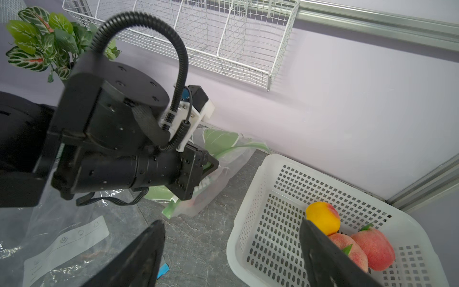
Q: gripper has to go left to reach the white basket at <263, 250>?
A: No
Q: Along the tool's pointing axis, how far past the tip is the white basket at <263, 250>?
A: Still 15.5 centimetres.
